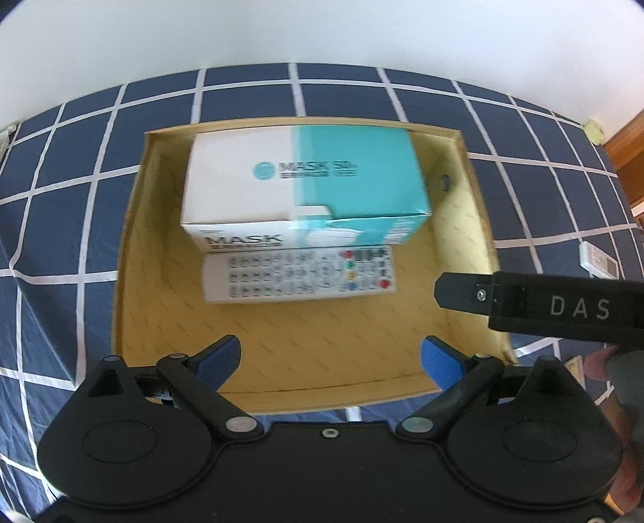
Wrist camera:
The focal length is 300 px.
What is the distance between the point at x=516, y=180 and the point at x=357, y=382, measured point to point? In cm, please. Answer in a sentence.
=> Measured point to point, the point at x=516, y=180 and the point at x=357, y=382 are 42.1 cm apart.
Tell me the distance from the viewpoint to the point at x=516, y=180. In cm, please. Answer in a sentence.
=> The distance between the camera and the point at x=516, y=180 comes out to 42.8 cm.
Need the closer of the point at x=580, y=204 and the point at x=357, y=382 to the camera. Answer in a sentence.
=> Of the point at x=580, y=204 and the point at x=357, y=382, nearest the camera position is the point at x=357, y=382.
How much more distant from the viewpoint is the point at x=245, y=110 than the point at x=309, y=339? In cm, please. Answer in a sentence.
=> Along the depth axis, the point at x=245, y=110 lies beyond the point at x=309, y=339 by 7.7 cm.
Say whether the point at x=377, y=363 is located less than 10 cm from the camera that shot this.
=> no
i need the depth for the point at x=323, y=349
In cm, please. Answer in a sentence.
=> The estimated depth of the point at x=323, y=349 from the camera is 29.8 cm.
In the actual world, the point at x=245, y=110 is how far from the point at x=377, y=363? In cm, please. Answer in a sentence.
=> The point at x=245, y=110 and the point at x=377, y=363 sit about 37.9 cm from each other.
